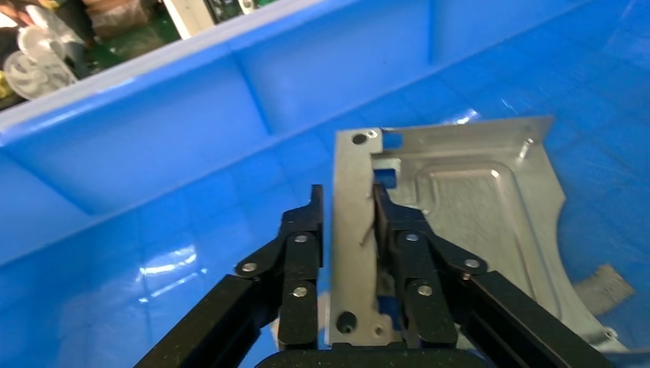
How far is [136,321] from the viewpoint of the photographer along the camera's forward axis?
0.197 metres

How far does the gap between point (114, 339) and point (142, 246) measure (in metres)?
0.060

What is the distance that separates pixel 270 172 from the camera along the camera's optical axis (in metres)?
0.243

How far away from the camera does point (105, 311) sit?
20.5 cm

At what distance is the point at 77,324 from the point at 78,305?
13 mm

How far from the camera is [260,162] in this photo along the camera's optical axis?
0.250m

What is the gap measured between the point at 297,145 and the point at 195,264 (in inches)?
4.32

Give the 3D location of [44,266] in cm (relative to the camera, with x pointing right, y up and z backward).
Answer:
(-19.9, -5.5, -23.3)

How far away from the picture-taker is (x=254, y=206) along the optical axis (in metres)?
0.229

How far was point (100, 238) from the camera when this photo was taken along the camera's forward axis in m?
0.239

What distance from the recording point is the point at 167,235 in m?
0.229

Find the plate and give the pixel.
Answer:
(467, 206)

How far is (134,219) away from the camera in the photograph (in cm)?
24.3

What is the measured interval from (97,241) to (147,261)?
0.050m

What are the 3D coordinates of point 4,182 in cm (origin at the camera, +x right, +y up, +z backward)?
(-19.1, 0.4, -19.7)
